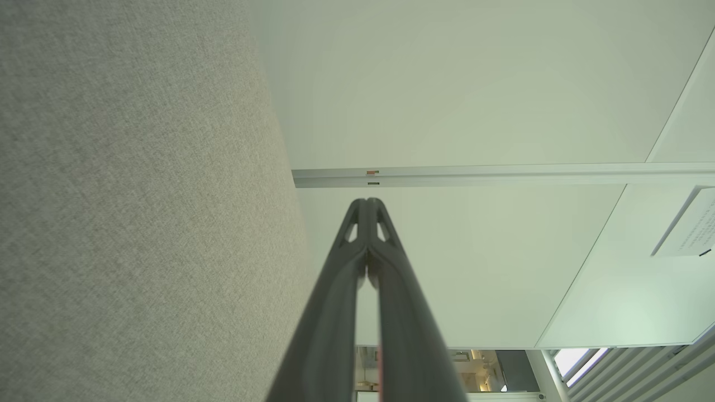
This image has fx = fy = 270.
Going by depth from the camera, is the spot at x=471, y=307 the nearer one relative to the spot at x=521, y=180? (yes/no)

no

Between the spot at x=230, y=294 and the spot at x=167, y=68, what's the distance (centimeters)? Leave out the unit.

19.4

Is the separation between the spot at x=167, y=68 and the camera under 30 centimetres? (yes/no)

yes

